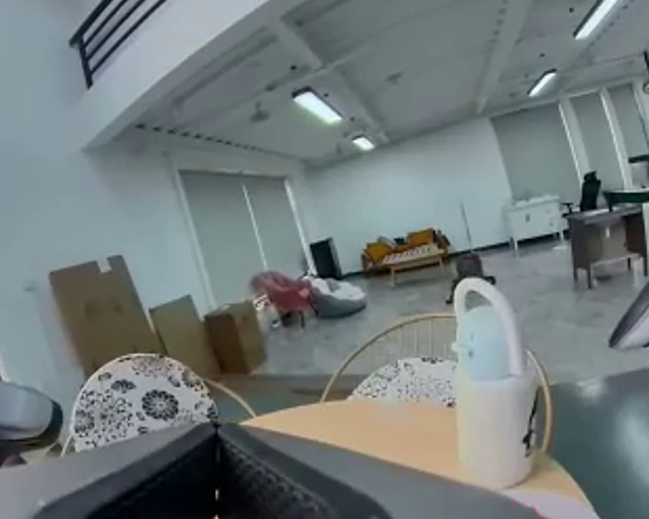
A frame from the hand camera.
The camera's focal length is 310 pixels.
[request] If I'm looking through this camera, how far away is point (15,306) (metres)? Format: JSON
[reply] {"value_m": 1.46}
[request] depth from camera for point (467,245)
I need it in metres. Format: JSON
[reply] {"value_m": 6.22}
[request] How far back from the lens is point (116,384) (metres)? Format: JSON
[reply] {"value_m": 0.65}
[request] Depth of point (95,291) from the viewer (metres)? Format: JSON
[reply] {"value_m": 1.88}
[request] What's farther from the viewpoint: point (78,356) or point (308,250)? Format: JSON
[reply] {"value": "point (308,250)"}
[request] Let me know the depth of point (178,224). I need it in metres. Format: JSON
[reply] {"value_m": 3.20}
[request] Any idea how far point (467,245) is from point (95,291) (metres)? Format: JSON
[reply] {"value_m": 6.19}
